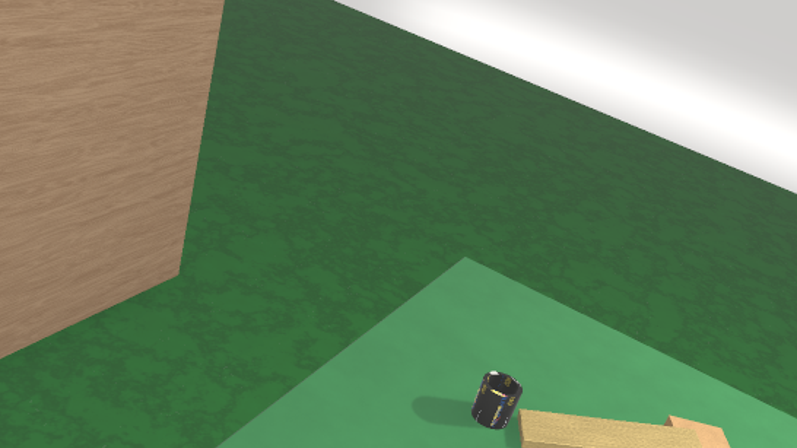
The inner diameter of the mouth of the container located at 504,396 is 3.3cm.
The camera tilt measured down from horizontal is 24°.
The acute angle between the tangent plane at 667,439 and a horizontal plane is 9°.
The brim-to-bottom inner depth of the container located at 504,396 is 3.6cm.
